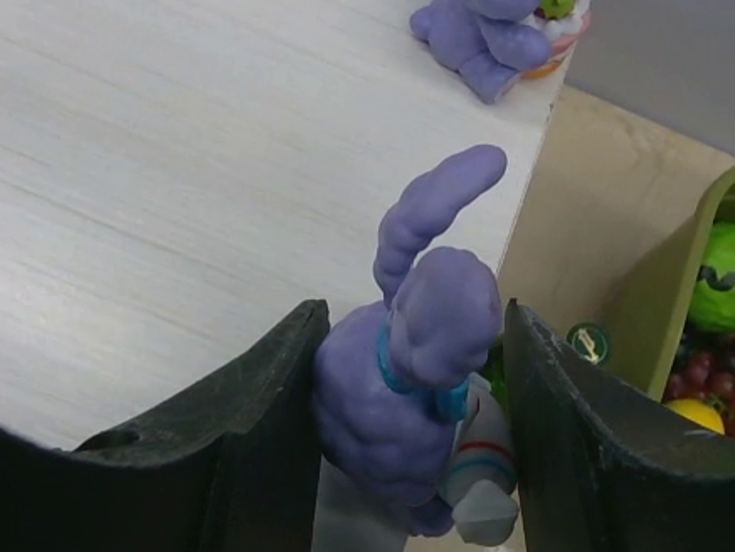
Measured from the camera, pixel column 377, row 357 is 10.9cm away.
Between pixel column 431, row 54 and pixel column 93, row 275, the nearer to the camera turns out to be pixel column 93, row 275.
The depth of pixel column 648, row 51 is 54.1cm.
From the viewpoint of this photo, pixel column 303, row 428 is 11.6cm away.
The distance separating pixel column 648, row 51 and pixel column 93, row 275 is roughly 52.5cm.
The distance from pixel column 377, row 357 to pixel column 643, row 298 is 38.5cm.
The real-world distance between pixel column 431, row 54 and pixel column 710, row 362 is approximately 40.1cm.
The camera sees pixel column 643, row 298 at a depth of 44.5cm.
